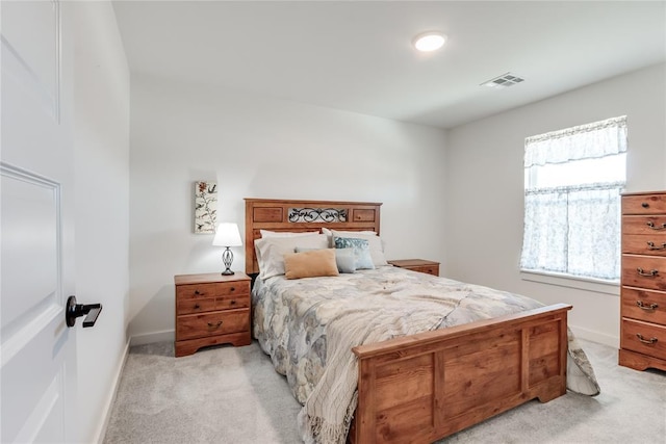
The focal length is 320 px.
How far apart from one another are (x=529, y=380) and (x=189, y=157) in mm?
3471

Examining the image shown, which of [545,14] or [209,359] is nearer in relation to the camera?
[545,14]

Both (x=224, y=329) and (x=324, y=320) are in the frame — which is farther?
(x=224, y=329)

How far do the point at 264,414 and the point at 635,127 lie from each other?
3.98m

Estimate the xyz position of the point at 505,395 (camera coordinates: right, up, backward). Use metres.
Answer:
(1.06, -1.06, -1.97)

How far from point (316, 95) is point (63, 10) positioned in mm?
3020

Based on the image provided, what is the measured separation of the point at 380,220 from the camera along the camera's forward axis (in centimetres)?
448

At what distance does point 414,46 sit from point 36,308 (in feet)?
9.33

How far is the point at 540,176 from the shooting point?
383 cm

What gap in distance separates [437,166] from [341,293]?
3308 millimetres

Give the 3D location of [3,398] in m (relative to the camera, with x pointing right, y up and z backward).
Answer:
(-0.47, -0.25, -0.46)

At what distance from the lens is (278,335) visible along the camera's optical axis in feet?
8.34

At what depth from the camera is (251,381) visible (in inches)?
95.8

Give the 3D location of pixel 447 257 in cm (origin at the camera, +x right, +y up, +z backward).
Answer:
(179, -55, -502)

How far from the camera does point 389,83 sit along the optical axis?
3.35 metres

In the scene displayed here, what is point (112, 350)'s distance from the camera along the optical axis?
87.4 inches

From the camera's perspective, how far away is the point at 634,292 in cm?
264

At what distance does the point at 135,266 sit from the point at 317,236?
182 centimetres

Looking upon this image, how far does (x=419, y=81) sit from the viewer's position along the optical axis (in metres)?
3.29

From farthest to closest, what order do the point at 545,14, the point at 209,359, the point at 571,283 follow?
1. the point at 571,283
2. the point at 209,359
3. the point at 545,14

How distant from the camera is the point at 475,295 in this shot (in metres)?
2.30

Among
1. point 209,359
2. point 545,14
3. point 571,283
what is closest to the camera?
point 545,14

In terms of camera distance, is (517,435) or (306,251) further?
(306,251)
